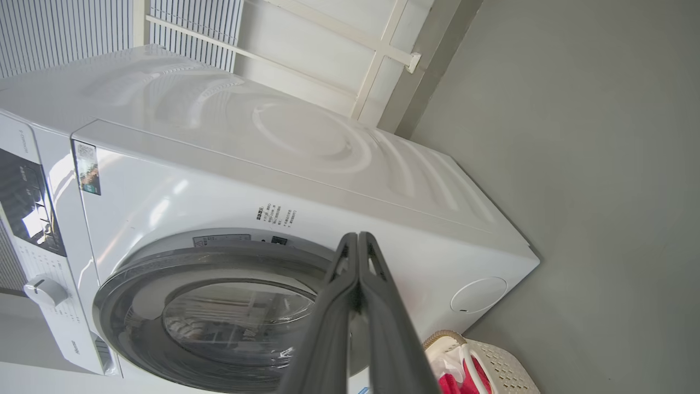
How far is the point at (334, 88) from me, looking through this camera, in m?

Close to 1.104 meters.

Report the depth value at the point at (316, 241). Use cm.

I'd estimate 38.3 centimeters.

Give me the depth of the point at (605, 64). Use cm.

It's 43.3 centimeters away.

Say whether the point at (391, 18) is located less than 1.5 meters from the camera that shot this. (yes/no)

yes

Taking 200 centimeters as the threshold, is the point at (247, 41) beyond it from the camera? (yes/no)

no

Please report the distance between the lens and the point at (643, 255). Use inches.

About 13.8 inches from the camera.

